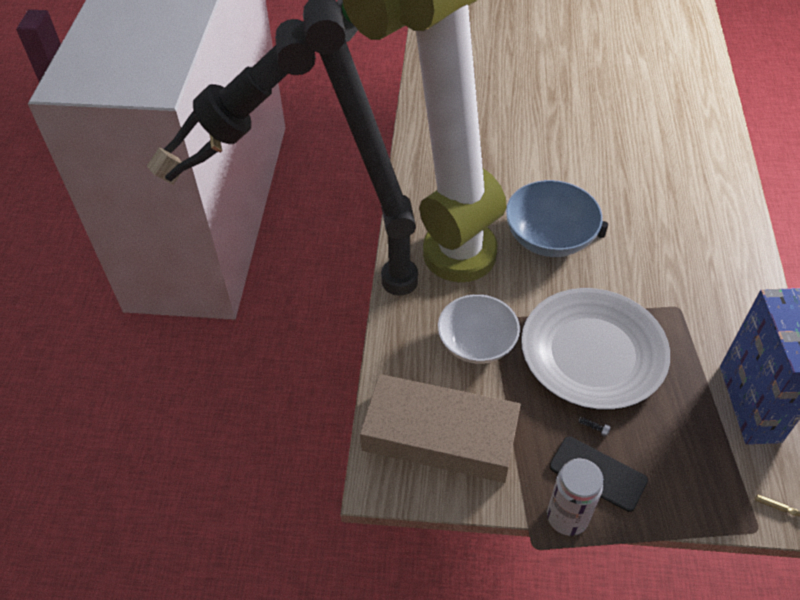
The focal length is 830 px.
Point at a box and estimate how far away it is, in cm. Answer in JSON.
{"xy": [766, 367], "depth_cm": 124.7}
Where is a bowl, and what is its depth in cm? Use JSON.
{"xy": [553, 217], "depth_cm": 163.7}
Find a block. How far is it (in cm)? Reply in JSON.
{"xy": [163, 164], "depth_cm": 122.6}
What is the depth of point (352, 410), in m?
2.098
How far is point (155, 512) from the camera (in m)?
1.936
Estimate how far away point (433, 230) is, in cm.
149.1
